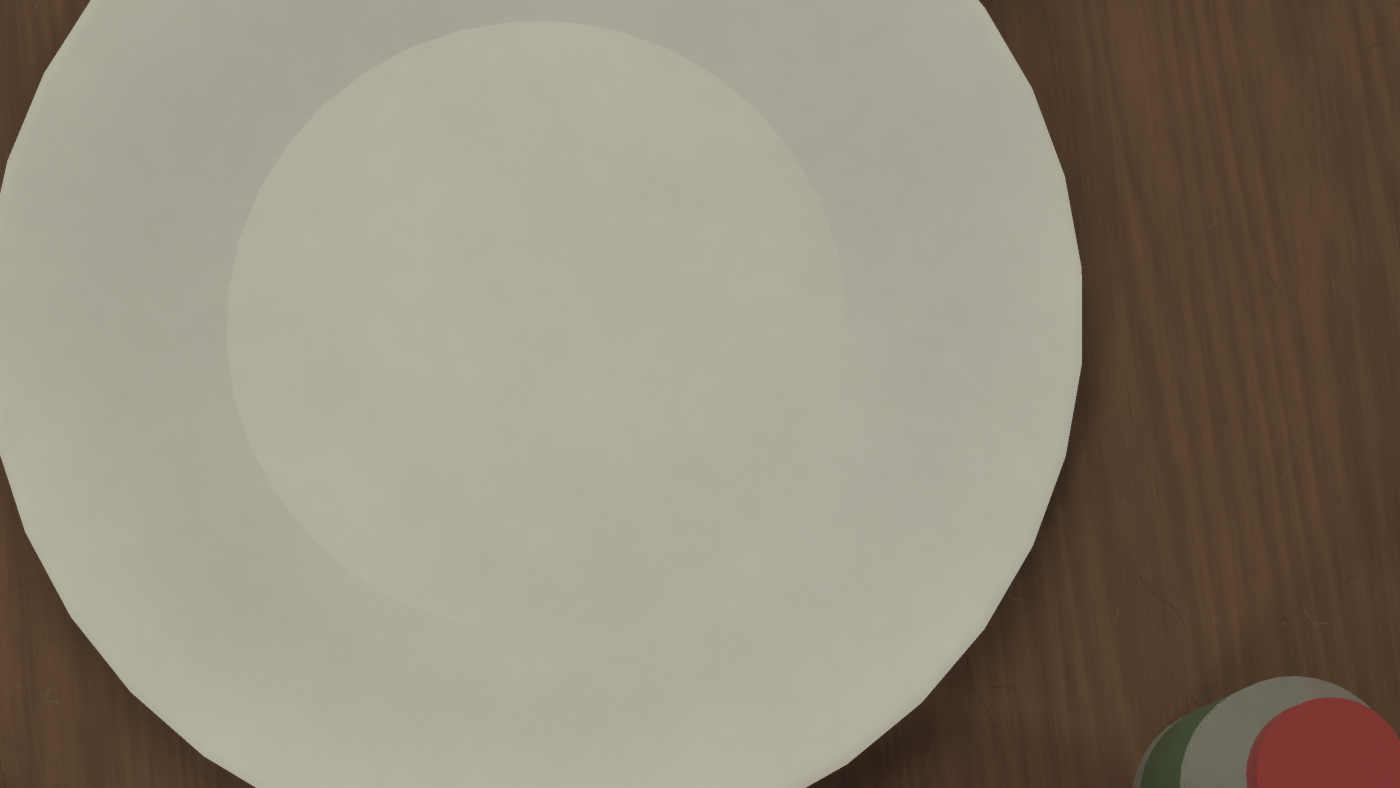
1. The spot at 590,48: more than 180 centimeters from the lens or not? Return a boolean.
false
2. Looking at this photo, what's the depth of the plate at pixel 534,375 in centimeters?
87.3 centimeters
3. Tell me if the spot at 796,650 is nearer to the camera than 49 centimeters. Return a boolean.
false
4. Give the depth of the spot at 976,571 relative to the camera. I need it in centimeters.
85.0 centimeters
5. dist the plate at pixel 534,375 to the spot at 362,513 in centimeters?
5.2 centimeters
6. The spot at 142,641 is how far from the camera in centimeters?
84.5 centimeters
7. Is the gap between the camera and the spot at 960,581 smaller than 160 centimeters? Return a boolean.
true
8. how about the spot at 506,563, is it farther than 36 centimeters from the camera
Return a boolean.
true
